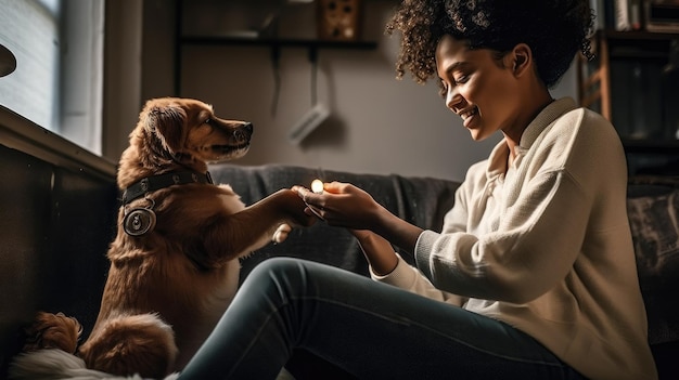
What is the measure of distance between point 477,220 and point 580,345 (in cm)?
33

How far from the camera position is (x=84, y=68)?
1.80m

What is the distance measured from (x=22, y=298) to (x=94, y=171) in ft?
1.38

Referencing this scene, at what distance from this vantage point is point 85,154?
1.46 metres

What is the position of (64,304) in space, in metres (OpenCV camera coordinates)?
(-0.55, 0.23, 1.29)

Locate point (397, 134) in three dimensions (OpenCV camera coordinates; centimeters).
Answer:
(22, -21, 240)

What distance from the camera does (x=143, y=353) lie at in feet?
3.16

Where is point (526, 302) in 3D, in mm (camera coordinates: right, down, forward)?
(250, 151, 864)

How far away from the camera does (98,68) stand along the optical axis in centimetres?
183

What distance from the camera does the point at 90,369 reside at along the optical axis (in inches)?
38.0

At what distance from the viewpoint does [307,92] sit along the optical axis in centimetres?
247

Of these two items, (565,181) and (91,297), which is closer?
(565,181)

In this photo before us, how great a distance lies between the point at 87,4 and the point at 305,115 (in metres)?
0.84

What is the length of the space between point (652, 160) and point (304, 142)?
1.22 m

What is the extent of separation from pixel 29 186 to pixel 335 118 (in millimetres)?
1389

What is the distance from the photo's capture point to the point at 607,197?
0.89m

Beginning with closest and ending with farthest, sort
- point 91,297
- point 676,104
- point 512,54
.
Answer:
point 512,54
point 91,297
point 676,104

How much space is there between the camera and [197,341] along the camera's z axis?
3.34 ft

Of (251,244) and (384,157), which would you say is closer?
(251,244)

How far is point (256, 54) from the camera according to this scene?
8.07ft

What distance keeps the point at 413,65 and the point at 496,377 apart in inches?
22.6

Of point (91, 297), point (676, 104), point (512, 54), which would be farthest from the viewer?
point (676, 104)
